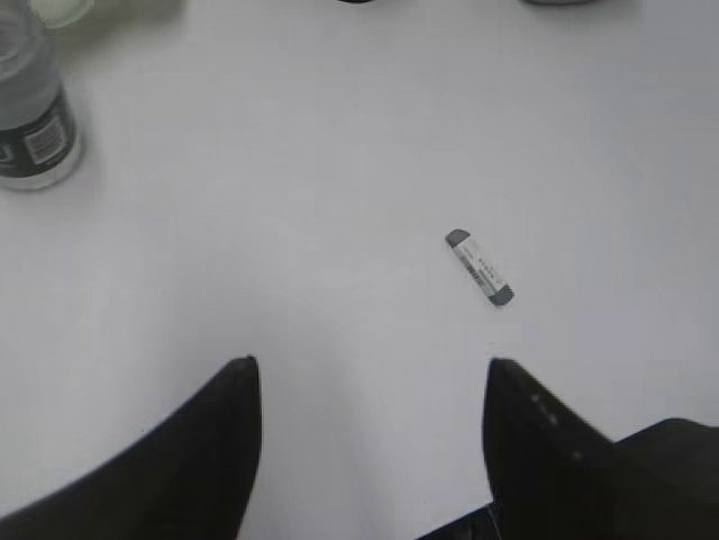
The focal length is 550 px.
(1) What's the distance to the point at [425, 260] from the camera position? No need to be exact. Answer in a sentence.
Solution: Measured from the camera, the point at [425, 260] is 0.40 metres away.
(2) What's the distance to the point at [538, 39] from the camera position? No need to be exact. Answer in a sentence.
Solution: Measured from the camera, the point at [538, 39] is 0.51 metres away.
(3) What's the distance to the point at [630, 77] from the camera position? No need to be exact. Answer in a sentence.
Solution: Measured from the camera, the point at [630, 77] is 0.53 metres away.
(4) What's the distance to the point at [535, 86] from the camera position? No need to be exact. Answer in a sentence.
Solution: Measured from the camera, the point at [535, 86] is 0.49 metres away.
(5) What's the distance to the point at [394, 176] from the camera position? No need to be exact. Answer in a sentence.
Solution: Measured from the camera, the point at [394, 176] is 0.42 metres away.
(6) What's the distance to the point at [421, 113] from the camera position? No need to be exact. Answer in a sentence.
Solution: Measured from the camera, the point at [421, 113] is 0.44 metres away.
